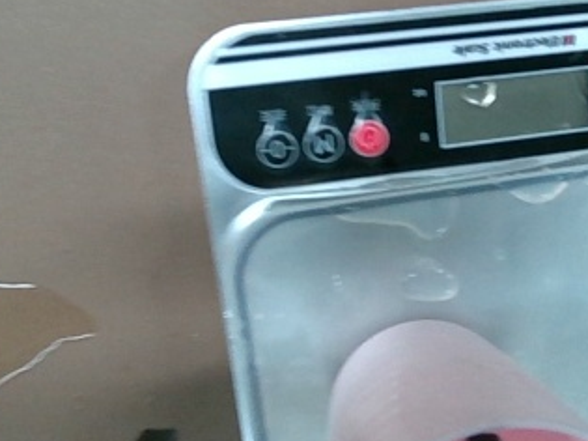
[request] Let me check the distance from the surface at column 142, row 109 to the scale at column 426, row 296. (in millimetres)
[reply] 109 millimetres.
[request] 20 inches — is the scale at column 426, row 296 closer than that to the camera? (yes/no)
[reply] Yes.
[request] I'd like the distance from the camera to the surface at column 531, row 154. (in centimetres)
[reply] 23.0 centimetres.
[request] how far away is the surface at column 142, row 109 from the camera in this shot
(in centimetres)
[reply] 24.0 centimetres.
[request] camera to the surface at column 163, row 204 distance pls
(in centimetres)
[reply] 24.8 centimetres.
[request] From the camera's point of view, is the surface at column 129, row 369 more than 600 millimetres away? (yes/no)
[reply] No.
